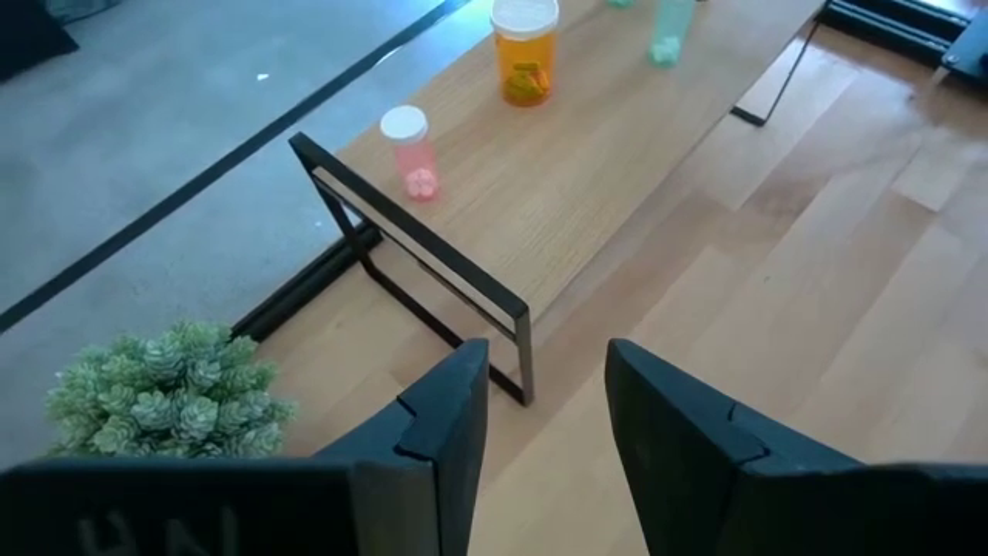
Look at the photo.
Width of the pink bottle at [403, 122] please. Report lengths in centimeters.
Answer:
Roughly 2.3 cm.
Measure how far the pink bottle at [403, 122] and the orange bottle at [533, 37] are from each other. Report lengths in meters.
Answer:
Just about 0.104 m.
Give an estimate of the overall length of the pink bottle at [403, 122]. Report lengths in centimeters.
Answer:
It's 6.4 cm long.
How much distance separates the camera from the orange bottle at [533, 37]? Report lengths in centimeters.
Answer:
The orange bottle at [533, 37] sits about 31.7 cm away.
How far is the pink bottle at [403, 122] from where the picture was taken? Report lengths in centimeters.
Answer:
I'd say 28.7 cm.
